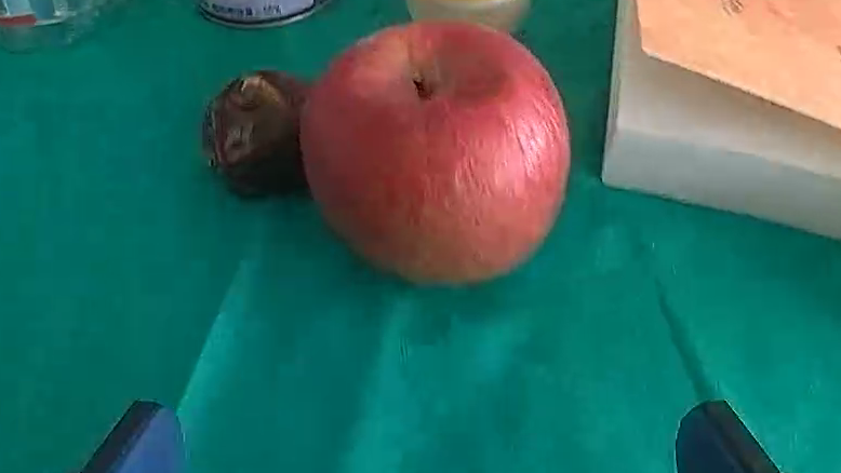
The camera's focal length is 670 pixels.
Which side, right or left, should the arm veer to avoid clipping the dark brown fruit seen at [255, 132]?
Answer:
right
For an arm entering from the right edge of the camera's view, which of the red apple or the dark brown fruit seen at [255, 132] is first in line?
Answer:
the red apple
If a cursor moved straight across the picture from right to left, would it pass the red apple before the book?
Answer:
no
Pushing it toward the image centre, which direction does the book go: right or left?
Answer:
left
